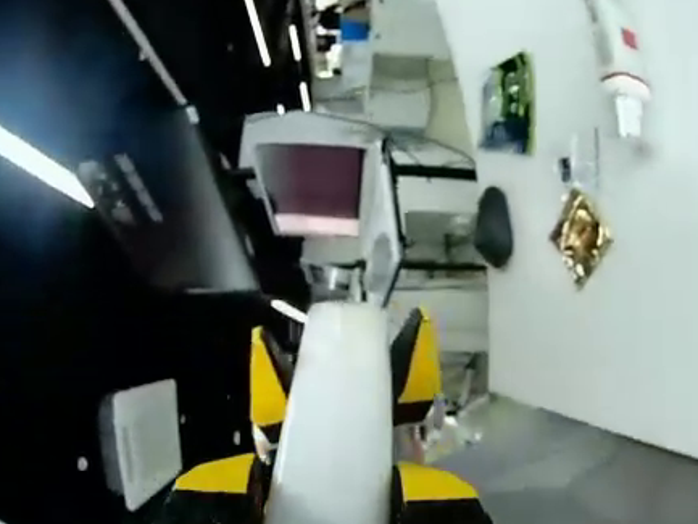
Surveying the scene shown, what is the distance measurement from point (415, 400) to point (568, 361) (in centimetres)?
19.0

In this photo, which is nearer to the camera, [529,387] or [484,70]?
[529,387]

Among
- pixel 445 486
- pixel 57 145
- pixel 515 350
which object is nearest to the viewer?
pixel 445 486

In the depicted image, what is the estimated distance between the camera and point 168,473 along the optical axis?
218.6 centimetres

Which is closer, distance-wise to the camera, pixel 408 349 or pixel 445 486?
pixel 445 486

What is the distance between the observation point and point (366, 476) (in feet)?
0.266

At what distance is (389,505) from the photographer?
7.5cm

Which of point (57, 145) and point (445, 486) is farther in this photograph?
point (57, 145)

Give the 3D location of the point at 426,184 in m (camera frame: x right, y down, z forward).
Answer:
(0.463, -0.469, 1.977)

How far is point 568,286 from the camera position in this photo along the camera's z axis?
250 millimetres

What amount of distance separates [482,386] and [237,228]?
1.924 metres

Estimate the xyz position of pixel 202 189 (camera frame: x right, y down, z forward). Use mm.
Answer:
(-286, -151, 624)

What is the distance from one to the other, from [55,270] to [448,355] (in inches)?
106.81

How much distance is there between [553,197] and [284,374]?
28.3 centimetres

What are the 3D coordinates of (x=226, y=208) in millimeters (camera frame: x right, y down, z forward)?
(-252, -116, 675)

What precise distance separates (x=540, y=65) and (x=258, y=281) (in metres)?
0.834

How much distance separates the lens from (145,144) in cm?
51.5

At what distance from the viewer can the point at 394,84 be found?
3276 millimetres

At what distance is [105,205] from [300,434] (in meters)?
0.805

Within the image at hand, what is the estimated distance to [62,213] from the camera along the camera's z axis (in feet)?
5.473

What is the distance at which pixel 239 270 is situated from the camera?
875 mm

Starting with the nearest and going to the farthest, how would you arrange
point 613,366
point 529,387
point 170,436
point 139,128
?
point 613,366
point 529,387
point 139,128
point 170,436

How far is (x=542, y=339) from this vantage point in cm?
28.8
